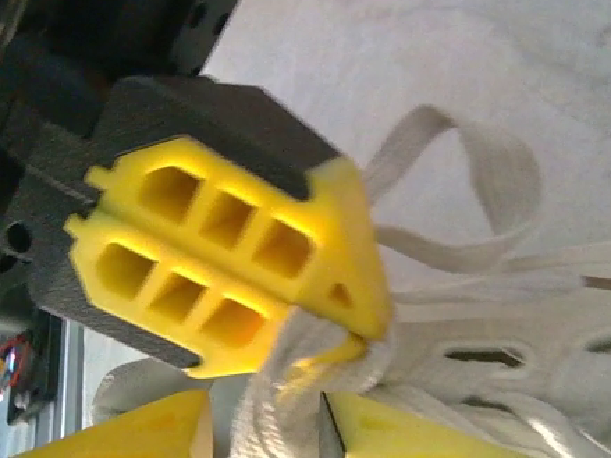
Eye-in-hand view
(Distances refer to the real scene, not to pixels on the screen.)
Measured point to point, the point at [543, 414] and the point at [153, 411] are 3.2 in apart.
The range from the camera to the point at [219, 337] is 4.4 in.
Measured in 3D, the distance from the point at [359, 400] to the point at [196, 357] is 1.6 in.
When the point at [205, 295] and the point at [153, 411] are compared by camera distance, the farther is the point at [205, 295].
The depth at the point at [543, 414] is 4.7 in.
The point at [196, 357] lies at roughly 4.4 in from the camera.
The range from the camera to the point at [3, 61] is 3.6 in.
